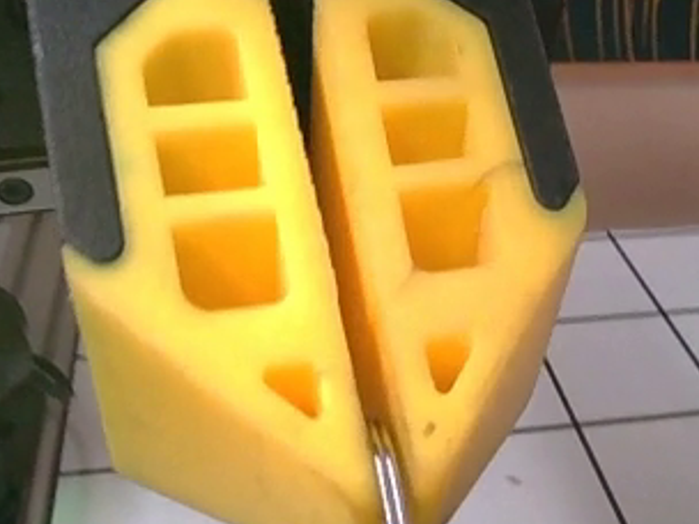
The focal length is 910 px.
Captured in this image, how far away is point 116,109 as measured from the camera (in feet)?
0.315

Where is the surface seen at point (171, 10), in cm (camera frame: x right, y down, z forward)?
(-2.0, -2.8, 10.3)

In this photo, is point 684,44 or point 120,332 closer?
point 120,332

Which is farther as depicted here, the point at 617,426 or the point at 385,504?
the point at 617,426

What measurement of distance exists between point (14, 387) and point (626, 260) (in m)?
0.453

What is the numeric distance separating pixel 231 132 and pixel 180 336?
0.024 meters

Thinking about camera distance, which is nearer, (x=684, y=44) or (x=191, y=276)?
(x=191, y=276)

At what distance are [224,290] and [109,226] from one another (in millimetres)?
14

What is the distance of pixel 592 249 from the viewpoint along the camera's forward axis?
27.58 inches

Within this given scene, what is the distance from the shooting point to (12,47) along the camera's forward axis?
128 mm

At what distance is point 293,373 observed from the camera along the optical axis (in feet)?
0.286

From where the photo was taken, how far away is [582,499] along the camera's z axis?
1.602ft

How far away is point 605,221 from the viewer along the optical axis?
799 millimetres

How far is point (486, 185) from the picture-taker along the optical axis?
0.322 feet

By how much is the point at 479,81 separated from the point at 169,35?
0.114 ft

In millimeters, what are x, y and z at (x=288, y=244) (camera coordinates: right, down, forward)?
(-6, -2, 92)

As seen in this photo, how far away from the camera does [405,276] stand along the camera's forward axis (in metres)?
0.092
